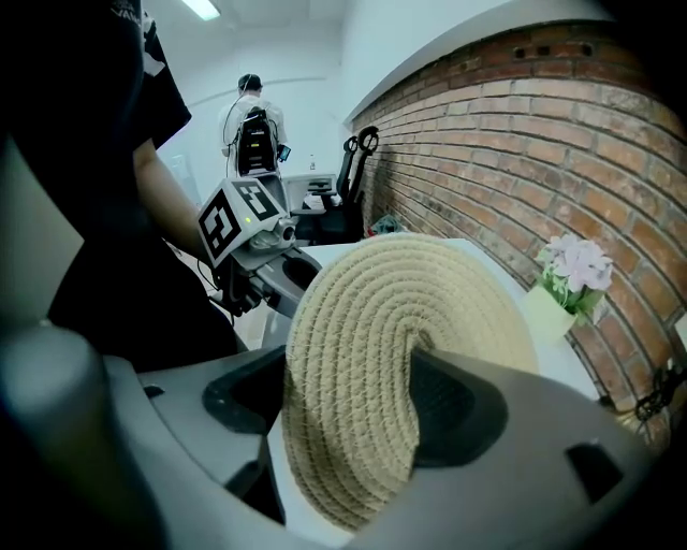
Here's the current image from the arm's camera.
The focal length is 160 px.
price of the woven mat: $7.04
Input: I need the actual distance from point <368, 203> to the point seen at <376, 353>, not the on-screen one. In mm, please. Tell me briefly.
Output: ~1649 mm
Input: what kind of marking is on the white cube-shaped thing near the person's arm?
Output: it has black and white square marker patterns, a bit like qr codes.
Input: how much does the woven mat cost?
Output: it's $7.04
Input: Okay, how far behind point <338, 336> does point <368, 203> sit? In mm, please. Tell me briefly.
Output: Depth difference is 1466 mm.
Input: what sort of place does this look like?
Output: it looks like an indoor office or lab room with white tables and office chairs.
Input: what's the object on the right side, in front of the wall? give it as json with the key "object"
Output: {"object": "potted plant with pale pink-purple flowers"}
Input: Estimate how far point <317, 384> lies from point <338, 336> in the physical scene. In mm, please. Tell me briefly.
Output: About 28 mm.
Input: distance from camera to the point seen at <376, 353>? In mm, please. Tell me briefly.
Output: Roughly 87 mm.
